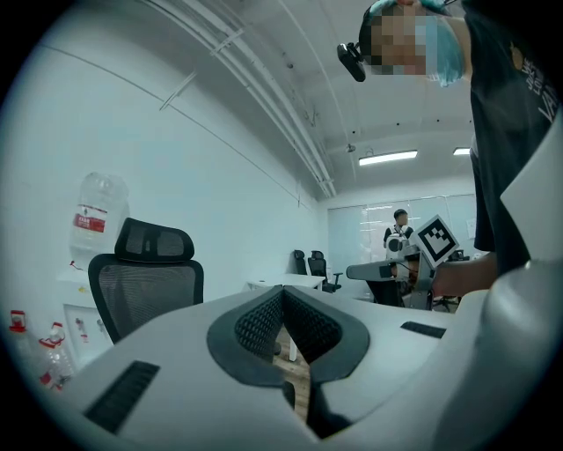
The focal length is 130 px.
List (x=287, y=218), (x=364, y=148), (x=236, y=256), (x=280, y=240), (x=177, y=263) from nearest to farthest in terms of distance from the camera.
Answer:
(x=177, y=263)
(x=236, y=256)
(x=280, y=240)
(x=287, y=218)
(x=364, y=148)

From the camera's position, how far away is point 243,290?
4.254ft

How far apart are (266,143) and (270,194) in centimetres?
83.1

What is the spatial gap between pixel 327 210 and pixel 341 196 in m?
0.55

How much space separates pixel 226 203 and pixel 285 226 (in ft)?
3.64

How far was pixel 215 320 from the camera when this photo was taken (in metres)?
0.06

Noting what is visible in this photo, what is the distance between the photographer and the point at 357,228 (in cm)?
320.7

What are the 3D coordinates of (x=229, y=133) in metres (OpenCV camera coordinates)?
(-0.603, -1.016, 1.280)

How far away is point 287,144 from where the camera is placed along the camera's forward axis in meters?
2.46

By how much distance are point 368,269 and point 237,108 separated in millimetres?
2105

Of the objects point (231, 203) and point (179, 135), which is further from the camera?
point (231, 203)

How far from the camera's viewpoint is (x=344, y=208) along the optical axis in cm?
345.4

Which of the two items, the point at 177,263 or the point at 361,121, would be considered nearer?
the point at 177,263

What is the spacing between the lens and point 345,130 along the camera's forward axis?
192.4 centimetres

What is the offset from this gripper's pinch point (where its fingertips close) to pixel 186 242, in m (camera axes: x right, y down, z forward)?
(-0.476, 0.042, 0.457)

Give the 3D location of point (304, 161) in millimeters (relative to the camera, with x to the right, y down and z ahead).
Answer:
(410, -1138, 2310)

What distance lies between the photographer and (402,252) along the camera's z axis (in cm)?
19.6

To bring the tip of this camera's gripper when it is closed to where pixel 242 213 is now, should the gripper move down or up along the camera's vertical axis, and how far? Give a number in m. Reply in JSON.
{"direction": "up", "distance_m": 0.158}

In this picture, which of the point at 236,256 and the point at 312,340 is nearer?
the point at 312,340

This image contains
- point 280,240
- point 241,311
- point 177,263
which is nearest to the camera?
point 241,311

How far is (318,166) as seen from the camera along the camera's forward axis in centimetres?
256.4

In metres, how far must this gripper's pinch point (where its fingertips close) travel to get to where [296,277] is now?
1.78

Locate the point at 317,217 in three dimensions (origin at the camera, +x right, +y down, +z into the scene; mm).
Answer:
(948, -169, 3580)

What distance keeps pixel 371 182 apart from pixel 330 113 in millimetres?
2108

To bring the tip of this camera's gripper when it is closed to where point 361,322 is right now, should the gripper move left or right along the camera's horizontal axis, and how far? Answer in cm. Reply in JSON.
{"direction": "right", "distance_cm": 3.4}

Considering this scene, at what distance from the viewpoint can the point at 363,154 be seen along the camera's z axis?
9.336 feet

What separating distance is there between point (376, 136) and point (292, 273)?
136.57 inches
